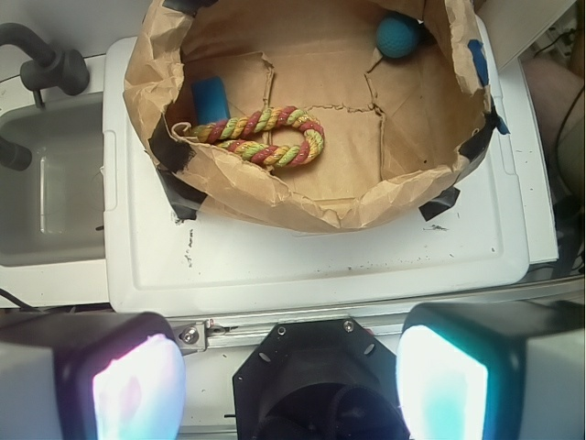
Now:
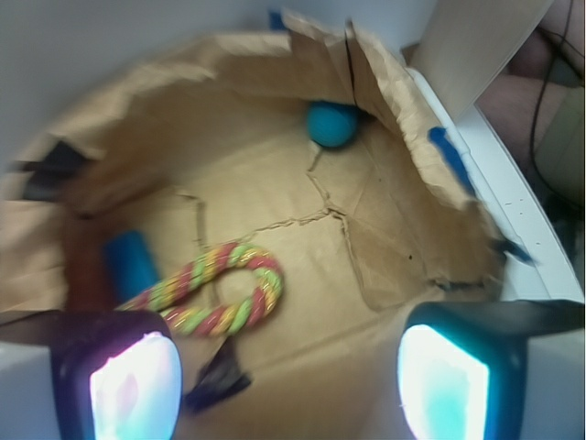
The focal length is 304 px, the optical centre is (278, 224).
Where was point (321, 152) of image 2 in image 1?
[381, 60]
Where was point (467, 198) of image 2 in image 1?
[480, 87]
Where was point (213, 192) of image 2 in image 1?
[286, 68]
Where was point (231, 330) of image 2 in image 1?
[279, 163]
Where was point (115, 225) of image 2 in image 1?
[203, 71]
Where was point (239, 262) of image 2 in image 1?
[296, 121]
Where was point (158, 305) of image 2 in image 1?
[229, 133]
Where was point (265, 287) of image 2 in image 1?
[311, 142]
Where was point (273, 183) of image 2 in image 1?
[335, 74]
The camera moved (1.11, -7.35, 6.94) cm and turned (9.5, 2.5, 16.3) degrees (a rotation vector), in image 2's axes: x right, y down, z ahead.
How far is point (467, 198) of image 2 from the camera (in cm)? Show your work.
In image 1: (480, 87)
Lens distortion: too large to triangulate
Estimated depth ≈ 12.6 cm
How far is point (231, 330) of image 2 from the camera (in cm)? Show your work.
In image 1: (279, 163)
Lens distortion: small
Without the rotation = (279, 163) rotated by (-9.5, -2.5, -16.3) degrees = (256, 217)
Shift in y = 217 − 330 = -113 px
Pixels from centre = 217 − 224 = -7 px
Depth = (focal length × move down − pixels from centre × move ahead) / shift = (304 × (-7.35) − (-7) × 6.94) / (-113) = (-2234.4 − (-48.58)) / (-113) = -2185.82 / (-113) = 19.3 cm
